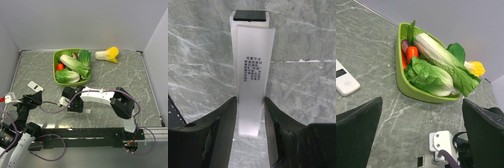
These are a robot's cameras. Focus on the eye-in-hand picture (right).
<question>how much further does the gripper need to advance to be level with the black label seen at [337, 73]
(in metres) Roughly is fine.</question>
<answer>approx. 0.17 m</answer>
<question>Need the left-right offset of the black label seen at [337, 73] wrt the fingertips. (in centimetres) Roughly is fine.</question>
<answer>23 cm to the left</answer>
